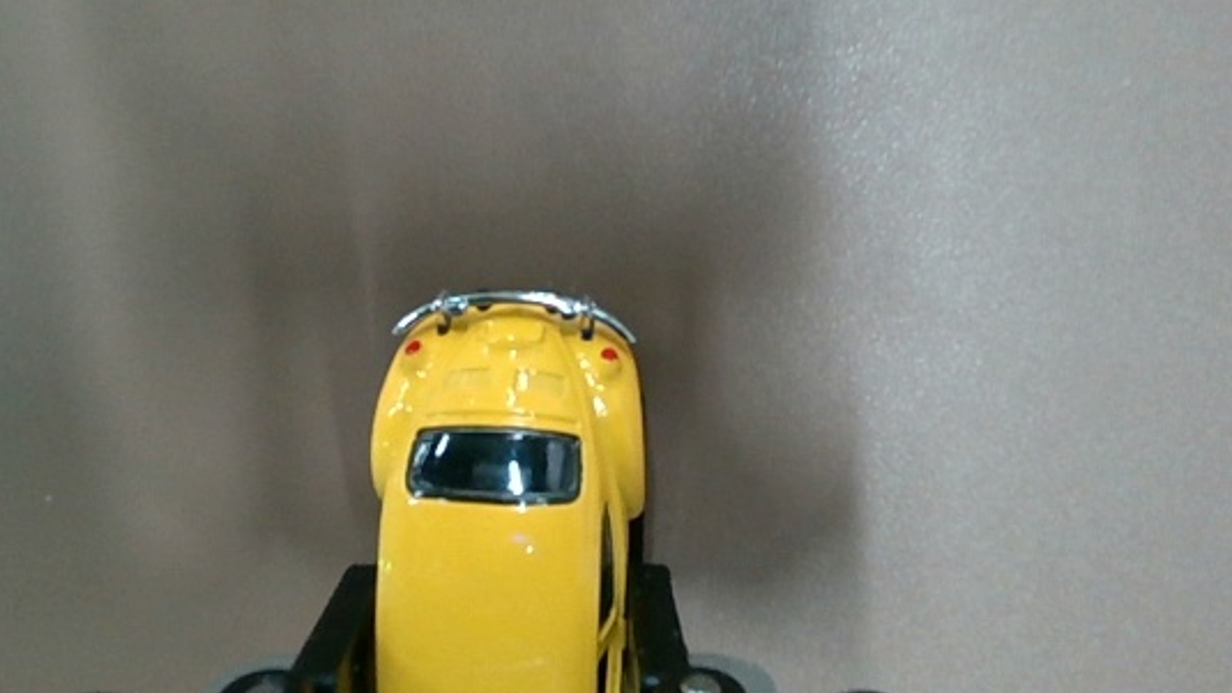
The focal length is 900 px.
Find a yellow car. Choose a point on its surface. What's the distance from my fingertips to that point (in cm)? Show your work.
Where the fingertips would meet: pixel (503, 614), depth ≈ 16.4 cm
Yellow car: pixel (510, 427), depth ≈ 13.4 cm
Forward = object depth - fingertip depth = 13.4 - 16.4 = -3.0 cm
Right of the fingertips ≈ 0.3 cm
Down from the fingertips ≈ -4.0 cm
Straight-line distance = √(forward² + right² + down²) = √((-3.0)² + 0.3² + (-4.0)²) = 5.0 cm
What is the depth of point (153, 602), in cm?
17.7
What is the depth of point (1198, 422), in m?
0.15
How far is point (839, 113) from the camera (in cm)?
14.9
